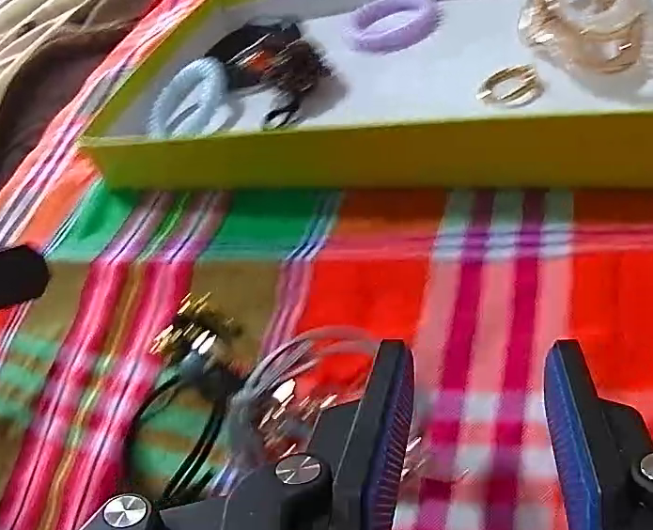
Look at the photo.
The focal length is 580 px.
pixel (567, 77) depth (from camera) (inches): 8.1
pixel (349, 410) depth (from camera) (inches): 3.9
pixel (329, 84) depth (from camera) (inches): 10.5
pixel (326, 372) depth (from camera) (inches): 6.8
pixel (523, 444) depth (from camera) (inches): 5.3
